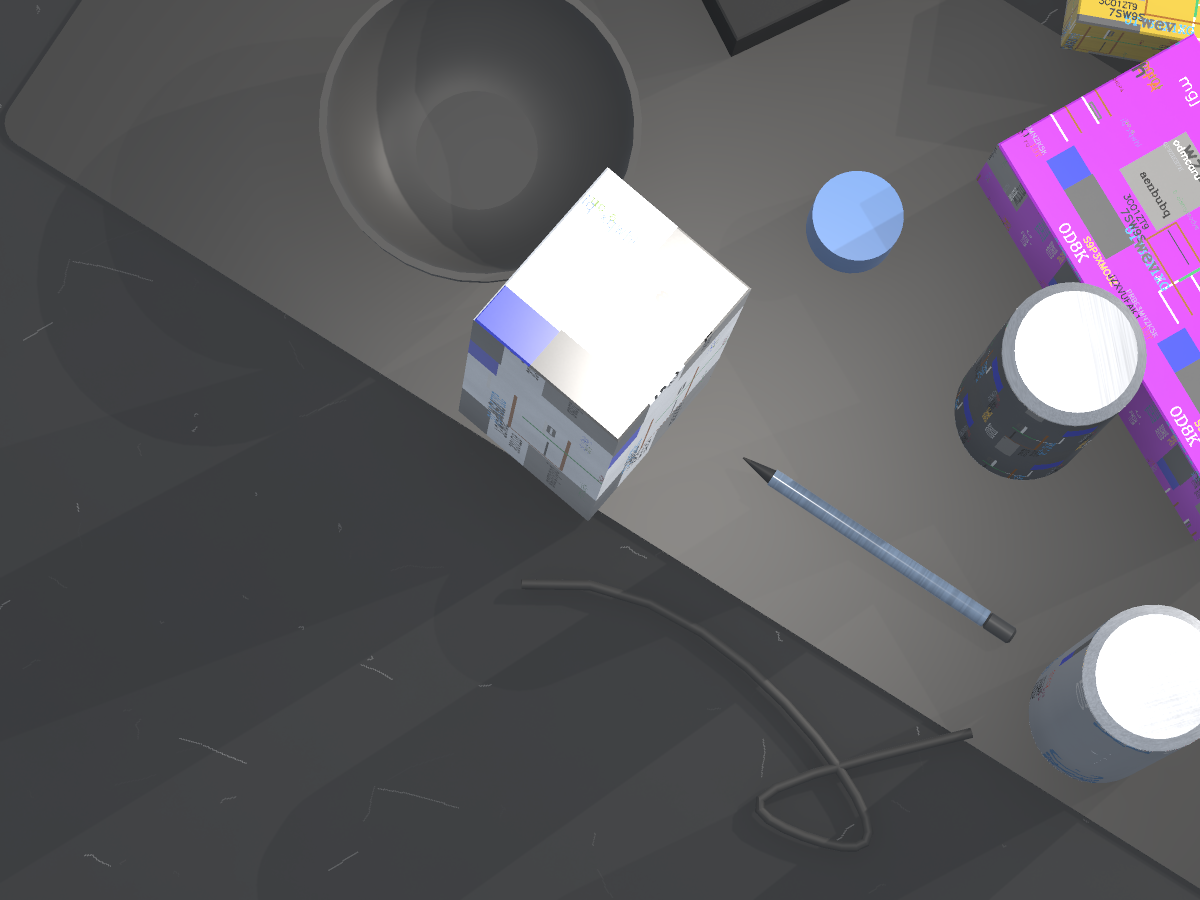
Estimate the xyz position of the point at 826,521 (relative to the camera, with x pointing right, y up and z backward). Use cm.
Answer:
(8.8, -2.8, -173.3)

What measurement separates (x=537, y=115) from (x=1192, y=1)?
259 mm

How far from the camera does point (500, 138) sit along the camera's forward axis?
175.1 centimetres

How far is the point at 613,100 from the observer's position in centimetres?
173.0

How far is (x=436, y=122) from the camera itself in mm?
1751

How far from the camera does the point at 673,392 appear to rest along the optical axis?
1609 mm

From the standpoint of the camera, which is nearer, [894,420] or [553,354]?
[553,354]

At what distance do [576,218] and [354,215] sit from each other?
0.160m

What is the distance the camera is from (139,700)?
5.619 feet

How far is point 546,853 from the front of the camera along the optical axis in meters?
1.712

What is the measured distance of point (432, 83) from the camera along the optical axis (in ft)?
5.749

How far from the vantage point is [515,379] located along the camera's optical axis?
159.2 centimetres

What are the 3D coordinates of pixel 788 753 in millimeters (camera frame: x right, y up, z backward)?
(73, -117, -1724)

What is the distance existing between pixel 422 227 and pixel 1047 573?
278 mm

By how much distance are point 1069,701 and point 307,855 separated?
299mm

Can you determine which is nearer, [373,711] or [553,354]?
[553,354]
